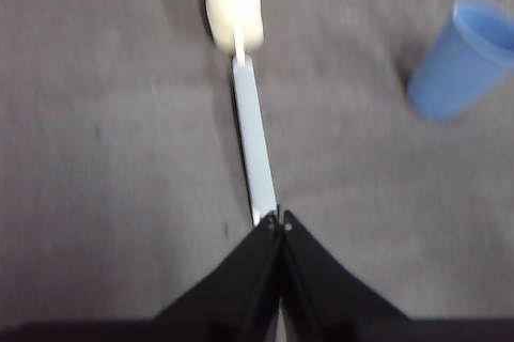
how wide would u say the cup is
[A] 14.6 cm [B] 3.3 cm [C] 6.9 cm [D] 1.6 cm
[C] 6.9 cm
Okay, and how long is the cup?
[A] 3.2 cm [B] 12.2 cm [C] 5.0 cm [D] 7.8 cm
[B] 12.2 cm
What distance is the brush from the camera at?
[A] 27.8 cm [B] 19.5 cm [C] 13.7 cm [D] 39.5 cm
[D] 39.5 cm
